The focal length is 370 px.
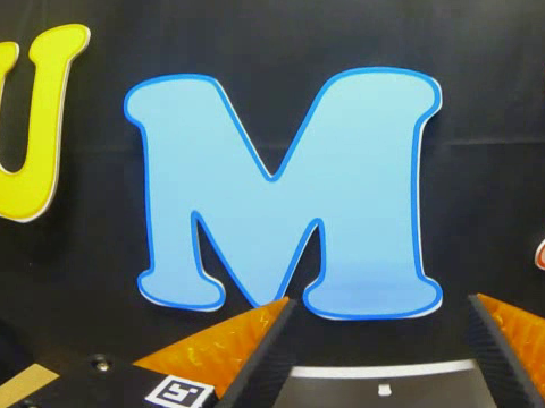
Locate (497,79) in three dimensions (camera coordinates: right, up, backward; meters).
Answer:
(0.231, 0.145, -0.301)

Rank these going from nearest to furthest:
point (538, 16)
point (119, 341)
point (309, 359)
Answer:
point (538, 16)
point (309, 359)
point (119, 341)

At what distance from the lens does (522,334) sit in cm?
10.0

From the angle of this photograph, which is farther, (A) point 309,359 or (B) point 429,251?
(A) point 309,359

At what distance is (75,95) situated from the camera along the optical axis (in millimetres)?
403

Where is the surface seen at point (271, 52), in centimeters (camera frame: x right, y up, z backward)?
(-0.8, 17.4, -34.4)

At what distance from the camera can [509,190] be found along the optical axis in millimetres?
325

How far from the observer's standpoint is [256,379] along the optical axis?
4.11 inches

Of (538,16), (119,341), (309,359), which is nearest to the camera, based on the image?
(538,16)

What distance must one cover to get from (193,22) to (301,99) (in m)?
0.168

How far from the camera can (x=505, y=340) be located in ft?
0.320

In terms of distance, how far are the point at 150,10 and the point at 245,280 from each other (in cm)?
37.0

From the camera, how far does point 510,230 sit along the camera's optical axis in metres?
0.335

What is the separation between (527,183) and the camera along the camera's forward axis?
320mm

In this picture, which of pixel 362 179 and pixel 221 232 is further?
pixel 221 232

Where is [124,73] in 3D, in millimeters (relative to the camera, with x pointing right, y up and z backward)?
(-188, 162, -384)

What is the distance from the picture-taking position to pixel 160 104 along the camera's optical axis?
374 mm

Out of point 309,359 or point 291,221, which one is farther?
point 309,359

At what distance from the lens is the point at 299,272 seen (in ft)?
1.217

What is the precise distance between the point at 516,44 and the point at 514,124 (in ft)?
0.346

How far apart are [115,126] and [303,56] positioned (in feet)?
0.784

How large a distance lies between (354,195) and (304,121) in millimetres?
94

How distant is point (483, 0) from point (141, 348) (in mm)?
676
